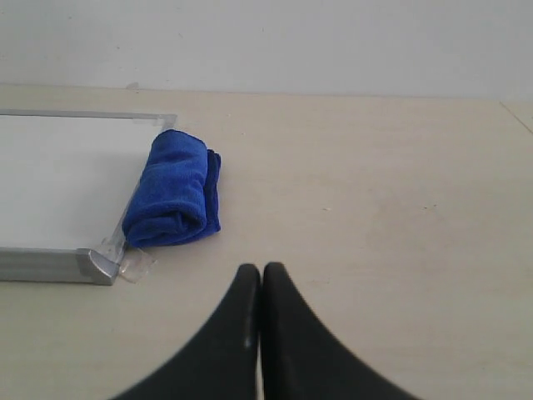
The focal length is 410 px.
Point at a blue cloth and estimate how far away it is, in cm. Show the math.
Position in the image: (172, 210)
Edges: (137, 188), (216, 188)
Span in the image = 216 - 137 = 79 px
Physical span ≈ 7.7 cm
Distance = focal length × physical span / span in the image = 410 × 7.7 / 79 = 40.0 cm
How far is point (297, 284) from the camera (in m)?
0.35
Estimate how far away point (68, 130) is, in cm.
55.2
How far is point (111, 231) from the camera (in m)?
0.39
